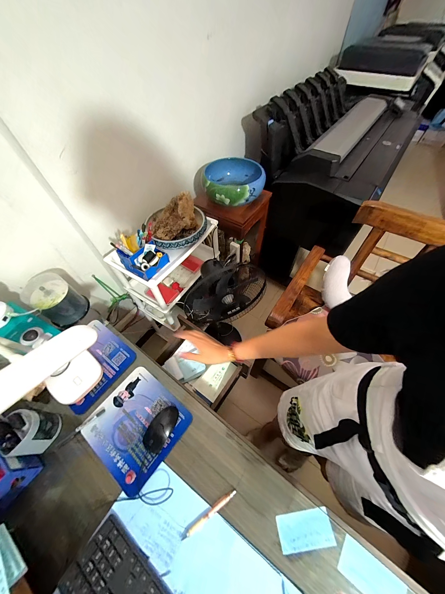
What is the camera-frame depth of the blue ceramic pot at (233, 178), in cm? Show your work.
Edges: (201, 181), (265, 181)
True size across the view ≈ 32.3 cm
Size in pixels = 265 - 201 = 64 px
Focal length ≈ 210 px
Distance from the camera = focal length · true size / size in pixels = 210 · 32.3 / 64 = 106.0 cm
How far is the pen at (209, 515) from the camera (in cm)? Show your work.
Edges: (181, 538), (235, 489)
True size across the view ≈ 16.2 cm
Size in pixels = √((235 - 181)² + (538 - 489)²) = 73 px
Distance from the camera = focal length · true size / size in pixels = 210 · 16.2 / 73 = 46.6 cm
